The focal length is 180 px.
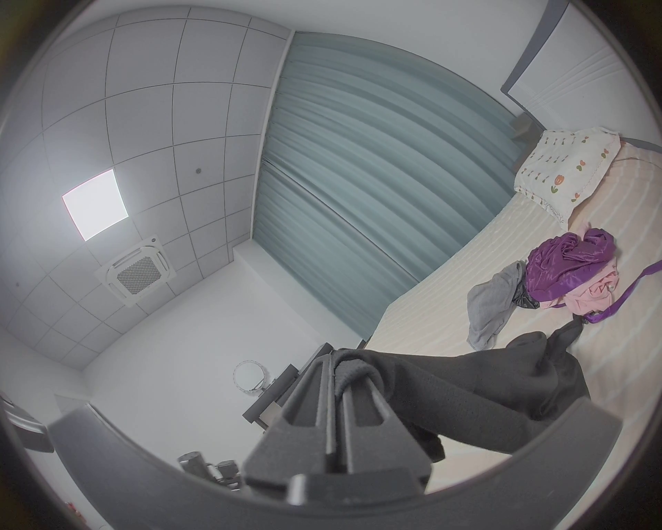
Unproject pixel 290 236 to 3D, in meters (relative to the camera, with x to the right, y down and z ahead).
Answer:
(-0.613, -0.443, 2.670)

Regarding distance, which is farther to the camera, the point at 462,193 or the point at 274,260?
the point at 274,260

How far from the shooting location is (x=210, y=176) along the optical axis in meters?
1.792

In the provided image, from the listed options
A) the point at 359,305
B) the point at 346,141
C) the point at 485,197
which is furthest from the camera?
the point at 359,305

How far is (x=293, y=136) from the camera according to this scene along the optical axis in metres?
1.765

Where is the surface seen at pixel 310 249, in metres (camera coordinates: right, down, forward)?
(-0.281, -0.220, 2.560)

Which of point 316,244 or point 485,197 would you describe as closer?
point 485,197

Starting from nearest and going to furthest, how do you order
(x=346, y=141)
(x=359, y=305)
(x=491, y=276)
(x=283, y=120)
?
(x=491, y=276)
(x=346, y=141)
(x=283, y=120)
(x=359, y=305)

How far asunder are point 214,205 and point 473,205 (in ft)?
9.693

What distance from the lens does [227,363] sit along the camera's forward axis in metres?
2.328

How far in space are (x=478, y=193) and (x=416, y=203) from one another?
0.535 meters

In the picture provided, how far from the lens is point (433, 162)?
3.934 ft

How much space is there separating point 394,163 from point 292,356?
299.5cm

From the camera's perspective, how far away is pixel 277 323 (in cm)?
295.9

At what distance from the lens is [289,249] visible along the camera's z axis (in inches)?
112.44

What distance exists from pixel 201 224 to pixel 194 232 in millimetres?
148

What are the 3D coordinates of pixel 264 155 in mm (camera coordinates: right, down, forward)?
(-908, -1520, 2144)

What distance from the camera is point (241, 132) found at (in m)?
1.679

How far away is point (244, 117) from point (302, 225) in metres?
1.545

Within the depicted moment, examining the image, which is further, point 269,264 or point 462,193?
point 269,264

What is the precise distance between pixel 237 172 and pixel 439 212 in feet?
8.002

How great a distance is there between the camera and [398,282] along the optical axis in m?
1.978

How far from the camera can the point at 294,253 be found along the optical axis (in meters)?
2.826
